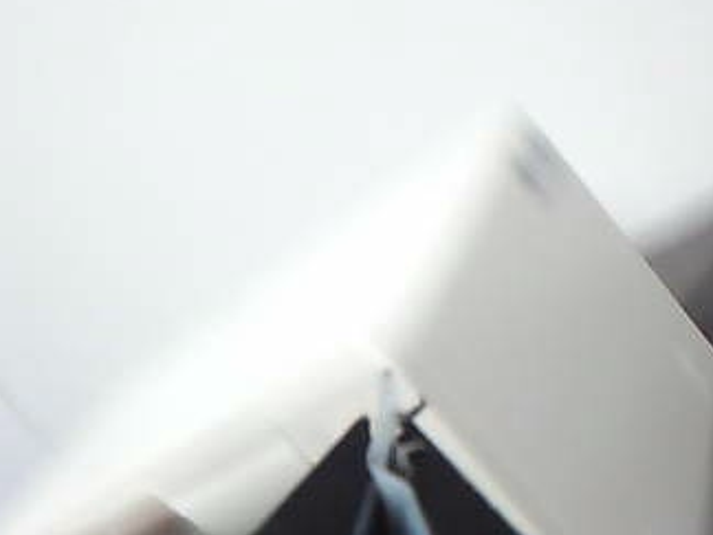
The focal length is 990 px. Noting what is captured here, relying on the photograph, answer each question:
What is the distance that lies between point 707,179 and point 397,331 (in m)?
0.51

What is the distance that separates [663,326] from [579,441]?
120mm

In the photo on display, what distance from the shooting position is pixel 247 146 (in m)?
0.85

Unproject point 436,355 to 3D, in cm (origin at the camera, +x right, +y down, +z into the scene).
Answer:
(2.9, 3.1, 35.1)

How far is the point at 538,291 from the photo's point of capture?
0.41 meters

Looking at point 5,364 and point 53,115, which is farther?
point 5,364

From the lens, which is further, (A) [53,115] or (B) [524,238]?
(A) [53,115]

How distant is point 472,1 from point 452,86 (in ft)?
0.23

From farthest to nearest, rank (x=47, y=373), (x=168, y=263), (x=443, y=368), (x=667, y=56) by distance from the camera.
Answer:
(x=47, y=373) > (x=168, y=263) > (x=667, y=56) > (x=443, y=368)

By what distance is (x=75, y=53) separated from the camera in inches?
33.51

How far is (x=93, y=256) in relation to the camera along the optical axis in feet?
3.13

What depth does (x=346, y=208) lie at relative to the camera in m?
0.85

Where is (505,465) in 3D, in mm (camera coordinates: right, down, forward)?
(52, 70, 350)

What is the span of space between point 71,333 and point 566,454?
72.9cm

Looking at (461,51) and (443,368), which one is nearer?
(443,368)

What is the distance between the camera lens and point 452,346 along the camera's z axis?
0.36m

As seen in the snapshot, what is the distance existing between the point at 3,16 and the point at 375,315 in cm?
63.2

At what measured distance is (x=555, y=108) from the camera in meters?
0.77

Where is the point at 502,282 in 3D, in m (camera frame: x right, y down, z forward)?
(0.060, 0.006, 0.401)

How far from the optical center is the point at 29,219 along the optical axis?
0.96m

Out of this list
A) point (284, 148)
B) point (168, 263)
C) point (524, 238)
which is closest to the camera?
point (524, 238)

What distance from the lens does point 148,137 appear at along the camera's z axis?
0.87 metres

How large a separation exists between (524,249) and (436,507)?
1.079 feet
